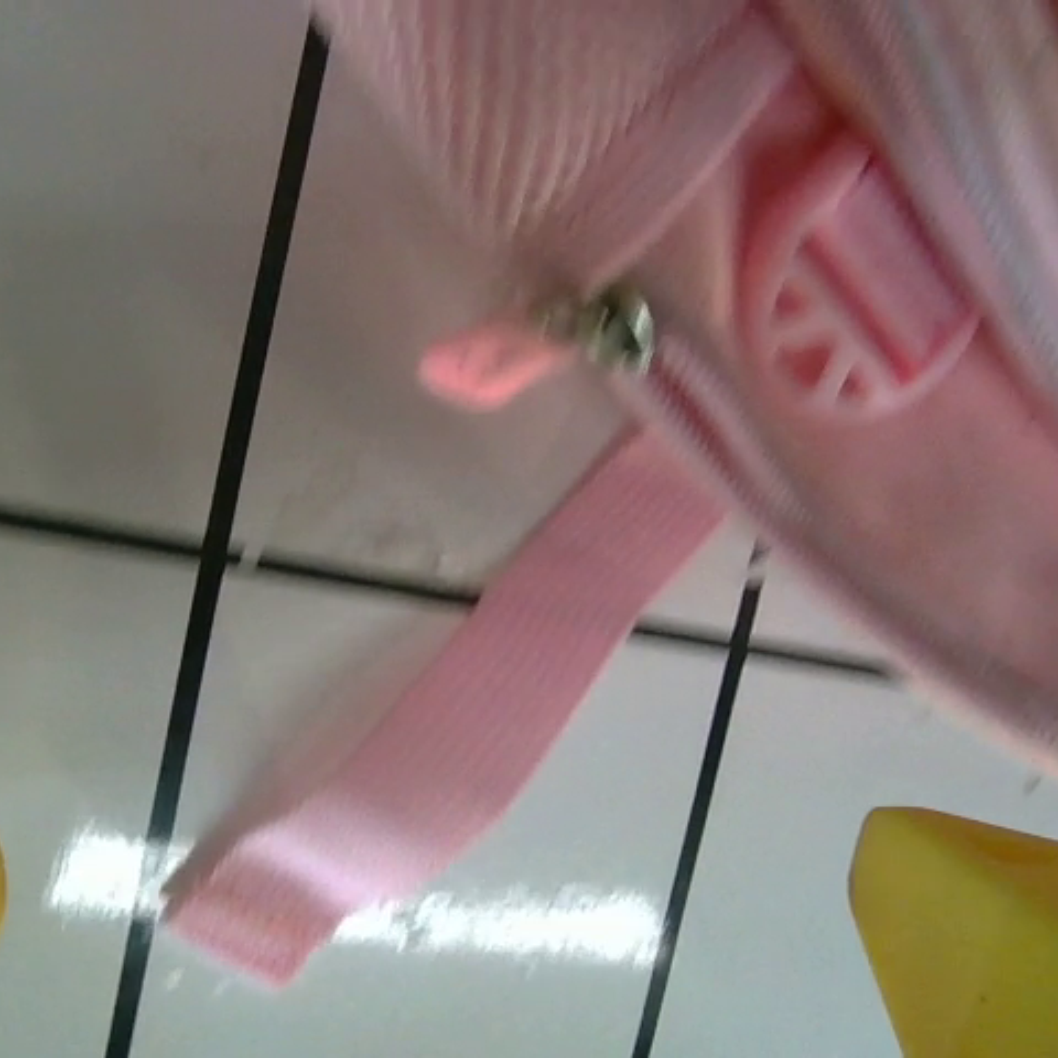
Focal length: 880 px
(1) What width must the gripper clear to close on the pink plastic strap buckle at (858, 320)?
Solution: 2.8 cm.
(2) Please tell me the depth of the pink plastic strap buckle at (858, 320) as seen from the camera.
Solution: 11.6 cm.
